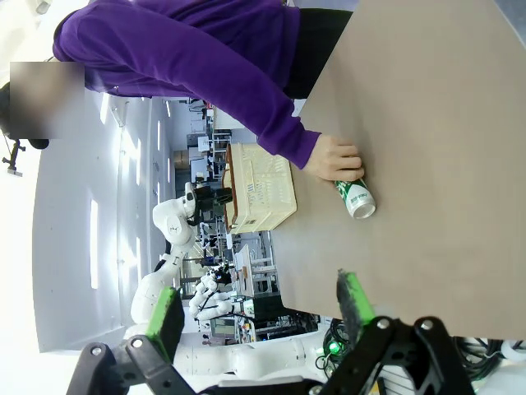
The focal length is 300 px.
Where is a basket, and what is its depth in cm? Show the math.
Position in the image: (258, 176)
Opposite edges: (232, 189), (292, 183)
Size in pixels = √((292 - 232)² + (189 - 183)²) = 60 px
Physical size ≈ 20.2 cm
Depth = focal length × physical size / size in pixels = 300 × 20.2 / 60 = 101.0 cm
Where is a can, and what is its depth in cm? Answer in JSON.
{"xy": [360, 205], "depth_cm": 50.6}
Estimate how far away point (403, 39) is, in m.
0.376
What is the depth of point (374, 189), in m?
0.521
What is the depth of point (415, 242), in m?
0.414
